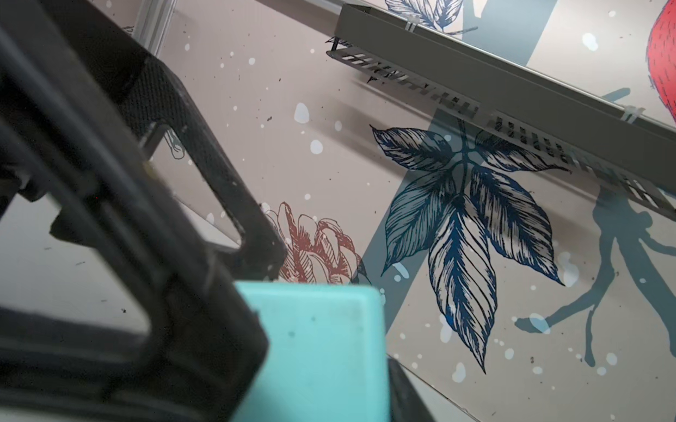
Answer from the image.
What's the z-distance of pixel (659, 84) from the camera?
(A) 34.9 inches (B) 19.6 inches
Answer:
B
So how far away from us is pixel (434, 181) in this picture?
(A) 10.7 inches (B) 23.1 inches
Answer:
B
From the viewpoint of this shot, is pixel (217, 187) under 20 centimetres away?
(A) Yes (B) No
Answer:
A
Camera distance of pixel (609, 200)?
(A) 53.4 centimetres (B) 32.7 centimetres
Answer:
A
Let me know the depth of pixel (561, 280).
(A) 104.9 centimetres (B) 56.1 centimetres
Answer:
B
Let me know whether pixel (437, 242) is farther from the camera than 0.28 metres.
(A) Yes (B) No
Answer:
A
